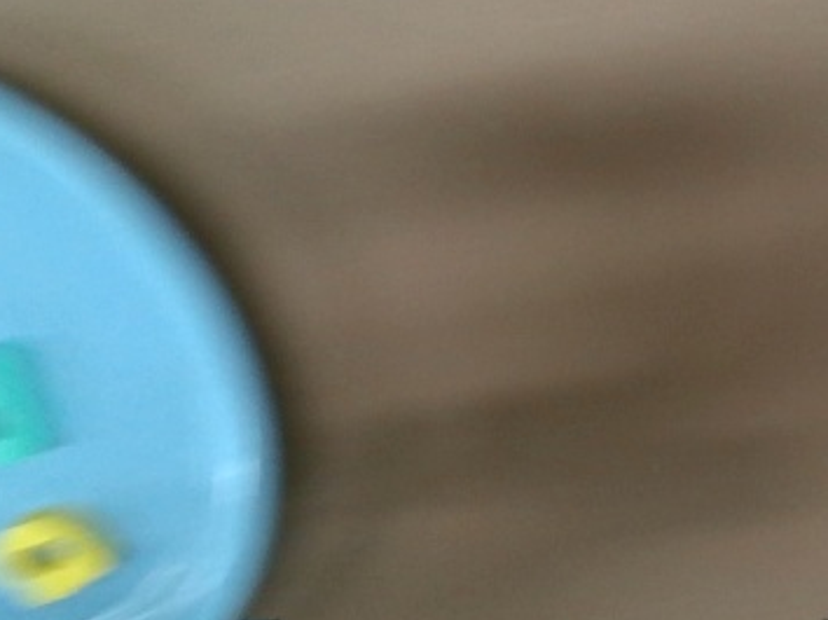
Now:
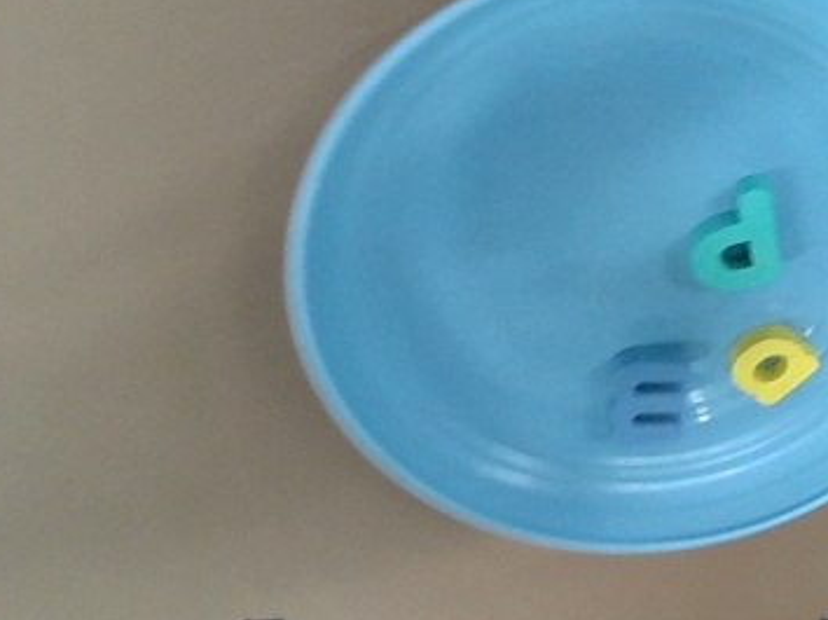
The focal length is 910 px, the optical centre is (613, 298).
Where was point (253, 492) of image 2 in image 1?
out of view
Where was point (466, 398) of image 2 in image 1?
out of view
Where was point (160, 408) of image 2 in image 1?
out of view
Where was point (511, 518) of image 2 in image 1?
out of view
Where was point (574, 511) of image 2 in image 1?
out of view
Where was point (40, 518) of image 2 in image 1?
out of view
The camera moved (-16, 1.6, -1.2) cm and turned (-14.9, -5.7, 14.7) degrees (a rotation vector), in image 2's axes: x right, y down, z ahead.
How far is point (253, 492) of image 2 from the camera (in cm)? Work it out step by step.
Match in image 1: out of view, so can't triangulate
Estimated depth ≈ 31.8 cm
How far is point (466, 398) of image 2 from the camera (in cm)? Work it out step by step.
Match in image 1: out of view, so can't triangulate
Estimated depth ≈ 28.9 cm
